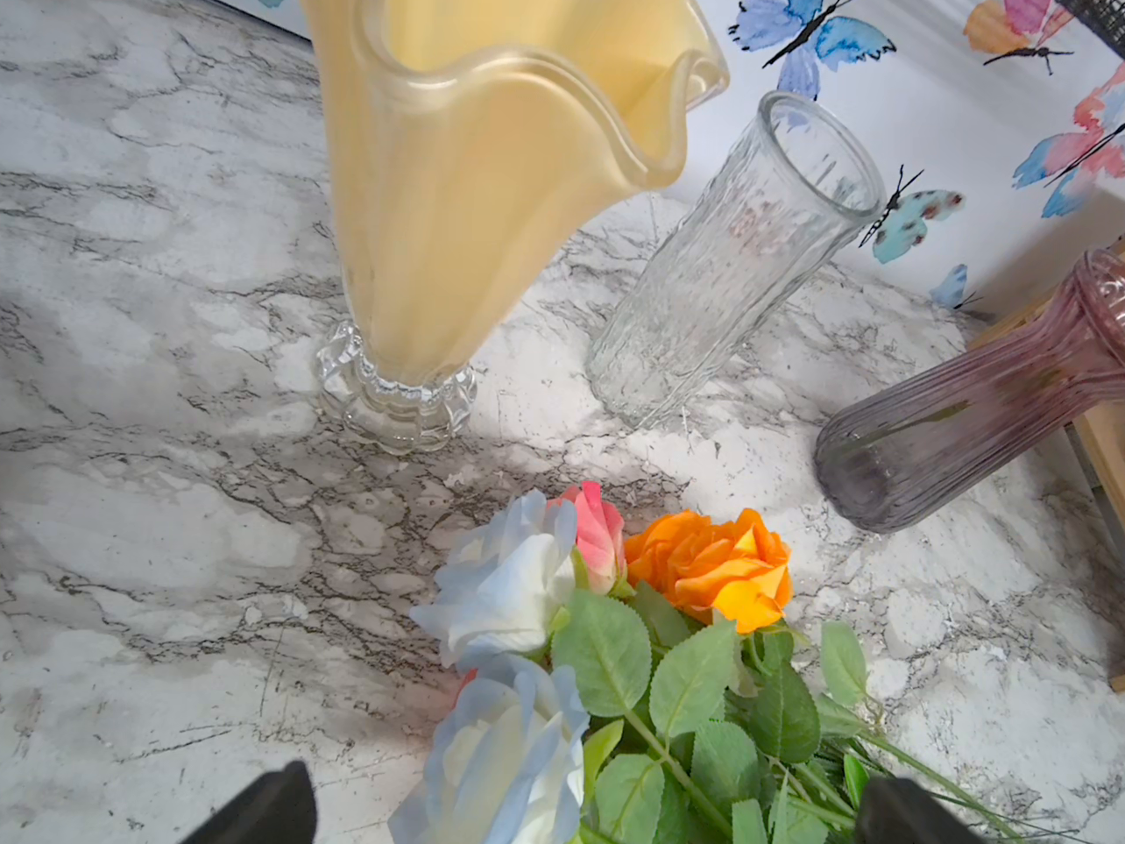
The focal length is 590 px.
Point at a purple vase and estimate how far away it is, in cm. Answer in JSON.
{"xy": [911, 445], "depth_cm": 41.3}
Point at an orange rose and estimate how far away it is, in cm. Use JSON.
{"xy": [712, 565], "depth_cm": 28.7}
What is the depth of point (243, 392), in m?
0.307
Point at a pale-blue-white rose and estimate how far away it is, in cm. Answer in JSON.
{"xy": [484, 821], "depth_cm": 17.4}
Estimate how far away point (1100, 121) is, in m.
0.550
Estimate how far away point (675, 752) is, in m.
0.248
